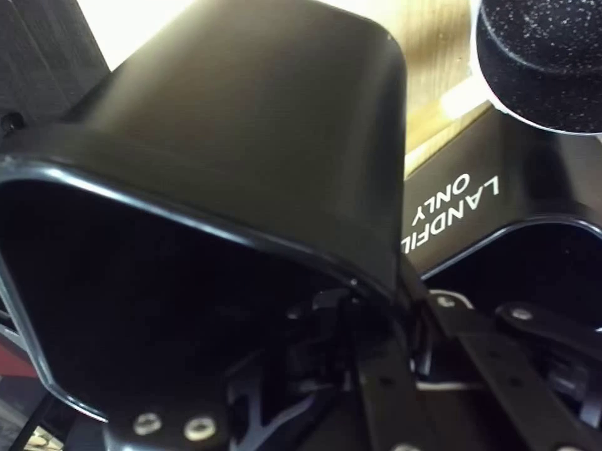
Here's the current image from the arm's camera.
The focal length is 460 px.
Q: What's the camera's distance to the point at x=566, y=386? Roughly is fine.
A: 11 cm
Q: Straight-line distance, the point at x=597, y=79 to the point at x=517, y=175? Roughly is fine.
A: 13 cm
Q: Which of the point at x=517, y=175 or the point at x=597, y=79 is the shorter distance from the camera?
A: the point at x=517, y=175
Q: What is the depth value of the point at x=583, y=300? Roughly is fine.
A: 34 cm
